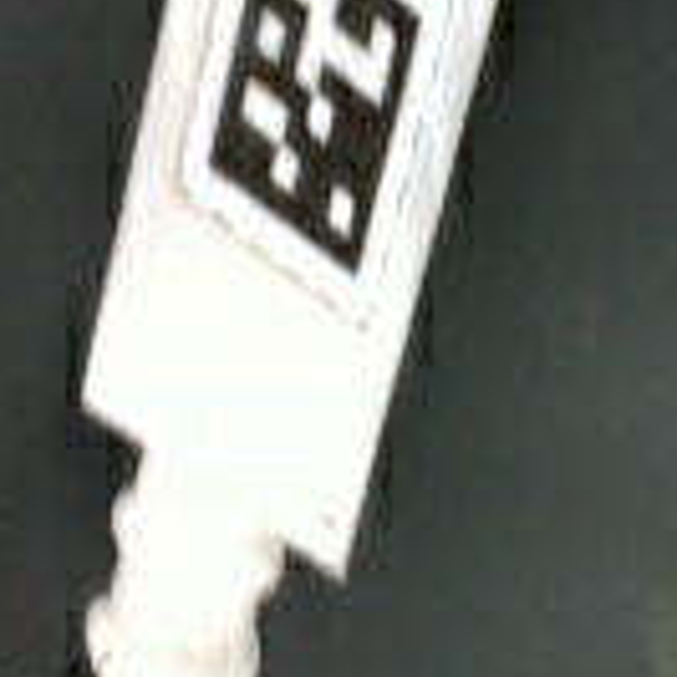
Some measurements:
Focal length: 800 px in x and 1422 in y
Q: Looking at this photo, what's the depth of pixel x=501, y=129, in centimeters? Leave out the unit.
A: 13.3
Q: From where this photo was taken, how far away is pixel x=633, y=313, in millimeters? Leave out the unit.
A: 138
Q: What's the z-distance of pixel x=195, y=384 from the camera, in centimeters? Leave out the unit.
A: 10.3
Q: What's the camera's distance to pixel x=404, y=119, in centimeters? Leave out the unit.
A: 9.8
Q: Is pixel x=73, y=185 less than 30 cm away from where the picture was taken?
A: Yes.
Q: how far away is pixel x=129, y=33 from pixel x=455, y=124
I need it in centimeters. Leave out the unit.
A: 5.8
